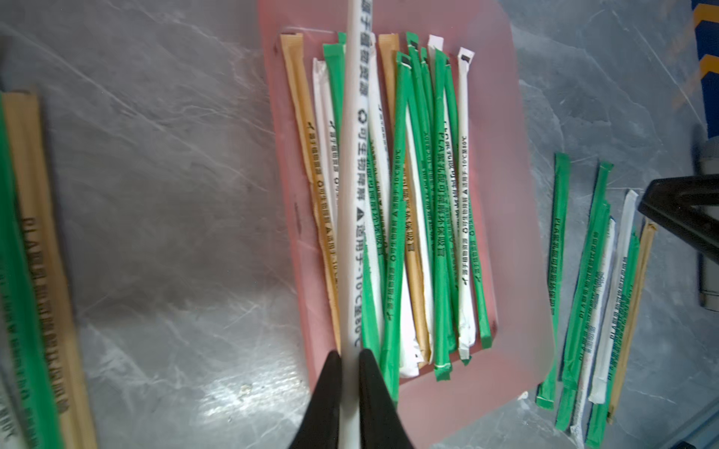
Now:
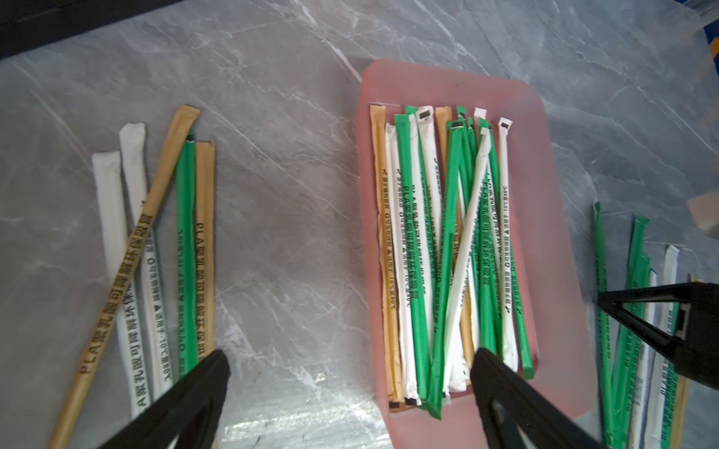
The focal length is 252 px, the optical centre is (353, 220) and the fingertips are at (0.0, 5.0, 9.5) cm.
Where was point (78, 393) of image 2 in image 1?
out of view
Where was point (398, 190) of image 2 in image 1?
[332, 149]
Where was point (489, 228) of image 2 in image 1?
[446, 188]
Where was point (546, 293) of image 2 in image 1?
[507, 257]
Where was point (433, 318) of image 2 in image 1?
[384, 304]
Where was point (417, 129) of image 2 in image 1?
[356, 64]
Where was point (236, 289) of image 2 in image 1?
[109, 301]
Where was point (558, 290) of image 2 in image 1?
[519, 253]
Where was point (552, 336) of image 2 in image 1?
[512, 299]
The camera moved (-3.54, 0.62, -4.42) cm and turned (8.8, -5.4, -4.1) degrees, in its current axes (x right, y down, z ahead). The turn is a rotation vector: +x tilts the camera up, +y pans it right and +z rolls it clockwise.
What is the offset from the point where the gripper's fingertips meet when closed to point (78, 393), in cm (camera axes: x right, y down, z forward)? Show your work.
In image 1: out of view, so can't triangulate
Depth ~ 14.2 cm
Right of the camera ~ -15.6 cm
Down from the camera ~ 9.2 cm
From the fingertips = (right, down, depth) - fingertips = (-15.6, 9.2, 14.2) - (0.0, 5.0, 9.5) = (-15.6, 4.2, 4.7) cm
Would the fingertips close on that exact spot? no
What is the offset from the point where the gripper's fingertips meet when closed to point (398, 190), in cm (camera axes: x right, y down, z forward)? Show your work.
In image 1: (332, 149)
Lens distortion: small
Without the rotation = (332, 149) rotated by (-8.8, 5.4, 4.1) degrees = (360, 189)
Shift in x = 360 - 398 = -38 px
Pixels from centre = 360 - 353 = 7 px
Depth = (focal length * move right - pixels from centre * move ahead) / shift = (252 * (-3.54) - 7 * (-4.42)) / (-38) = (-892.08 - (-30.94)) / (-38) = -861.14 / (-38) = 22.7 cm
Right of the camera = (x - centre x) * depth / focal length = (398 - 353) * 22.7 / 252 = 4.1 cm
Down from the camera = (y - centre y) * depth / focal length = (190 - 220) * 22.7 / 252 = -2.7 cm
From the fingertips = (right, down, depth) - fingertips = (4.1, -2.7, 22.7) - (0.0, 5.0, 9.5) = (4.1, -7.7, 13.2) cm
Would the fingertips close on that exact spot? no
